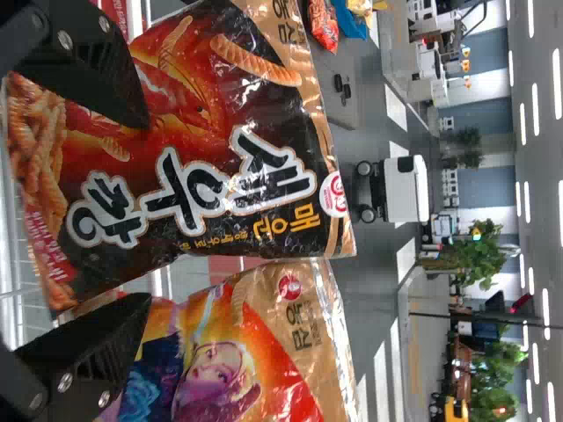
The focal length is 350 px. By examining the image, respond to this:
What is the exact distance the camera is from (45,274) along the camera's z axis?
7.62 inches

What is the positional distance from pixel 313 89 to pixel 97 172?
4.86 inches

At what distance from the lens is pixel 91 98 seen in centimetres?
13.4

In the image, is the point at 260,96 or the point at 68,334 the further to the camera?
the point at 260,96

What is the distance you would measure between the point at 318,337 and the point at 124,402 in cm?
11.8

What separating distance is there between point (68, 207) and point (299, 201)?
0.127m

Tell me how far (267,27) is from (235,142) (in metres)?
0.063

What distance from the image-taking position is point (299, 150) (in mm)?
175

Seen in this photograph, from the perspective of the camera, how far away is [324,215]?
0.582 ft

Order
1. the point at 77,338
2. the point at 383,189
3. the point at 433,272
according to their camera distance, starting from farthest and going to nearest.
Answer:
the point at 433,272, the point at 383,189, the point at 77,338

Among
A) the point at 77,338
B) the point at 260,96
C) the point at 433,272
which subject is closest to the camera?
the point at 77,338

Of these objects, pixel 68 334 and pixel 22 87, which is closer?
pixel 68 334

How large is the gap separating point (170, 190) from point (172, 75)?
0.060m

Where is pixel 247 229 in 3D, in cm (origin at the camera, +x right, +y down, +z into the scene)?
(-1.9, 1.0, 17.9)

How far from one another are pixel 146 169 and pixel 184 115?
0.035 m

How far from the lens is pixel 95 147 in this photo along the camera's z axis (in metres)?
0.184

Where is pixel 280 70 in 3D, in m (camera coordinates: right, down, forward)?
(-0.003, -0.071, 0.177)

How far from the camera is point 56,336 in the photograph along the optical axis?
120 mm

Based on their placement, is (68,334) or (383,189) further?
(383,189)

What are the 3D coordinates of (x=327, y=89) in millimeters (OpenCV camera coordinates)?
(149, -423, 1219)

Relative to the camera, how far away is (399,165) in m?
3.797

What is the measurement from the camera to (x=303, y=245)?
179 millimetres

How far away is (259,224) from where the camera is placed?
0.587 feet
